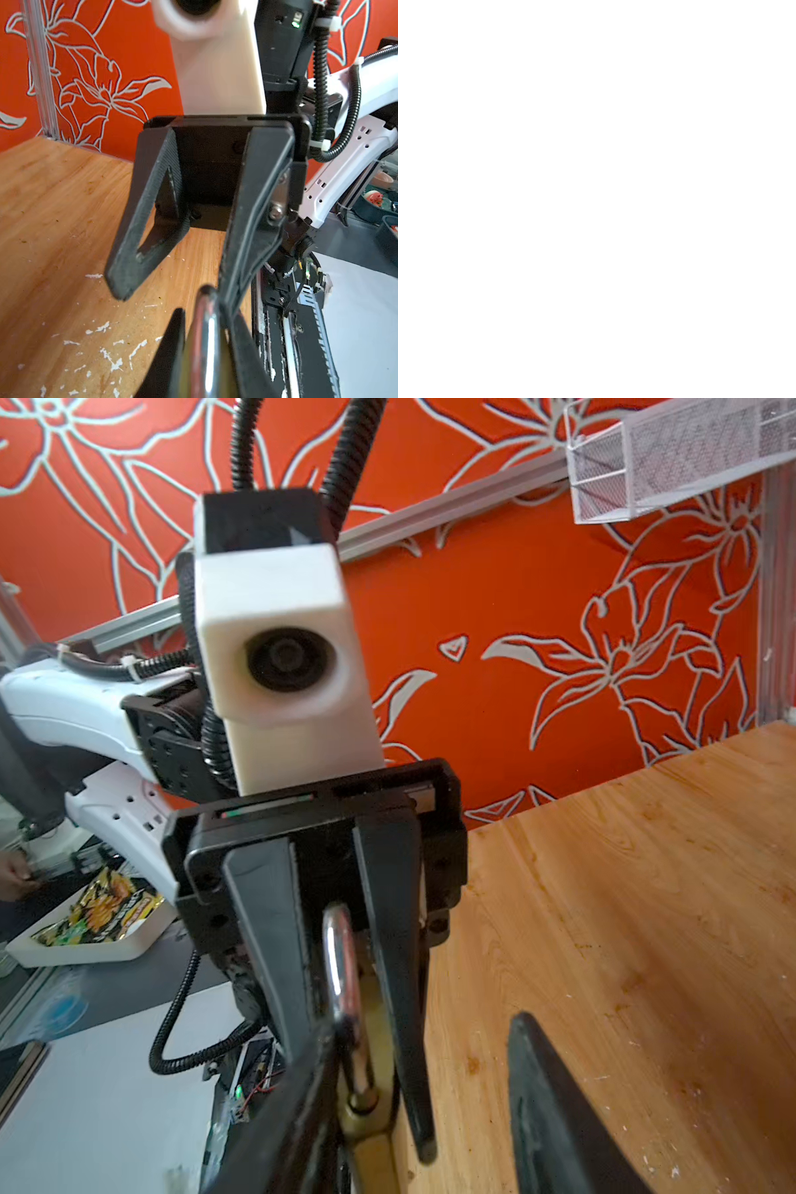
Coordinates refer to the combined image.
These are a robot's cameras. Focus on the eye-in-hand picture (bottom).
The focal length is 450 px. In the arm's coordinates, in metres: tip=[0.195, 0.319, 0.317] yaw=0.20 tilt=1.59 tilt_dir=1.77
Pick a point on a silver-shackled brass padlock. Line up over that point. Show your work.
Silver-shackled brass padlock: pixel (338, 970)
Spot straight below the gripper: (435, 1072)
Gap right in the image ~ -0.015 m
Gap up in the image ~ 0.011 m
Image right, in the arm's axes = (cos(yaw), sin(yaw)) = (cos(0.20), sin(0.20)) = (0.980, 0.199)
Image up, in the arm's axes = (-sin(yaw), cos(yaw)) = (-0.199, 0.980)
Move = gap right * image right + gap up * image up = -0.015 * (0.980, 0.199) + 0.011 * (-0.199, 0.980) = (-0.017, 0.008) m
New position = tip + move = (0.195, 0.319) + (-0.017, 0.008) = (0.178, 0.327) m
Length of the move = sqrt((-0.017)**2 + 0.008**2) = 0.019 m
Lined up already (within 0.02 m)? 0.019 < 0.02, so yes
